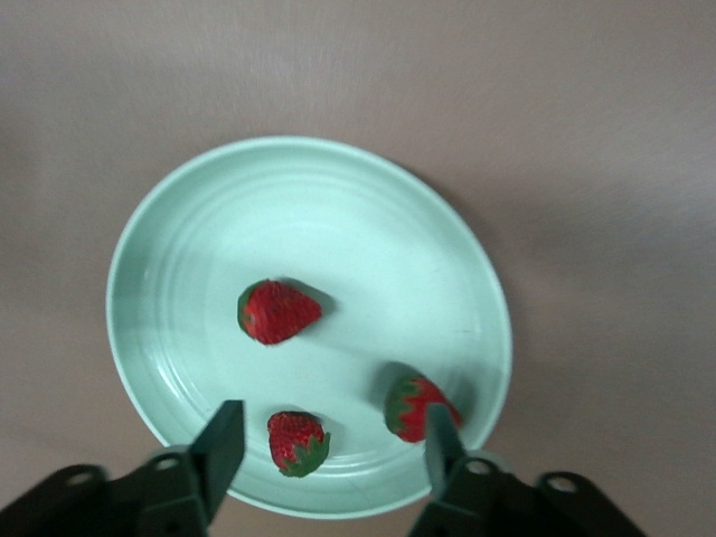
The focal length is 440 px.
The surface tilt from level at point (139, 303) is 32°.
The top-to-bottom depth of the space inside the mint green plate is 2cm.
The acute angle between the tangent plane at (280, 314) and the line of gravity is 51°.
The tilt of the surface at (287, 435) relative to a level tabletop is 48°.
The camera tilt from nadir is 18°.
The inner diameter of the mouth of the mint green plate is 19cm.
